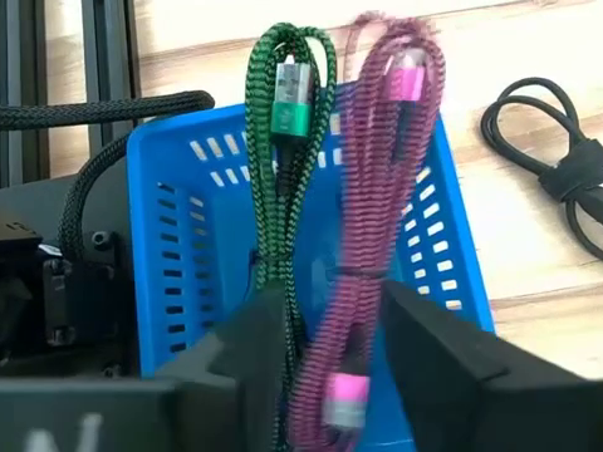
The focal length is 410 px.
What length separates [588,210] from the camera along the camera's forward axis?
0.583ft

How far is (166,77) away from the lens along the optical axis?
0.228m

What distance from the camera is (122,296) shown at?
174mm

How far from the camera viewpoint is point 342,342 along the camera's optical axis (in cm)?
10.3

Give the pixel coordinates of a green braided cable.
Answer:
(289, 139)

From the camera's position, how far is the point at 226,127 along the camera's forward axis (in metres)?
0.162

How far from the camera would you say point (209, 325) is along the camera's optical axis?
7.27 inches

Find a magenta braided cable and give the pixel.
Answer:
(377, 188)

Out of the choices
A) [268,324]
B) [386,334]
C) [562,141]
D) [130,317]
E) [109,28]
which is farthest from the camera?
[109,28]

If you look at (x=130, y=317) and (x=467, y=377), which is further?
(x=130, y=317)

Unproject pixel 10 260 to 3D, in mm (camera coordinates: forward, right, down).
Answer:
(118, -86, 10)

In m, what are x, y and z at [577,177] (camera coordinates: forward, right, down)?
(0.177, 0.120, -0.021)

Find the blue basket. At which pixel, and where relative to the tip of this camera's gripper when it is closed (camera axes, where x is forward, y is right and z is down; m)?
(189, 252), offset (0.071, -0.059, -0.008)

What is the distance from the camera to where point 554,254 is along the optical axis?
0.189 metres

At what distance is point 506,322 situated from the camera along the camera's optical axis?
0.607 ft

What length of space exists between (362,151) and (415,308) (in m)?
0.043

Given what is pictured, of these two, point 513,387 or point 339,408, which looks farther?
point 339,408

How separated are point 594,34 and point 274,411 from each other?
0.238 metres

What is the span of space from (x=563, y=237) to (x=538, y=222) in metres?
0.013

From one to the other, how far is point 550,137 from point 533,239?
0.052 meters
